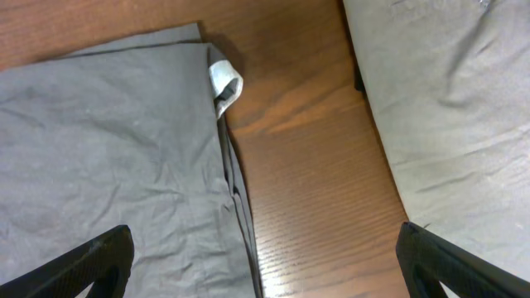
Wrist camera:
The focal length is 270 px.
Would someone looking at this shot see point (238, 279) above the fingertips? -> no
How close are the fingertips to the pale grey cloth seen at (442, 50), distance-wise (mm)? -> around 235 mm
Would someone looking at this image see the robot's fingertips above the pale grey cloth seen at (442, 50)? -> no
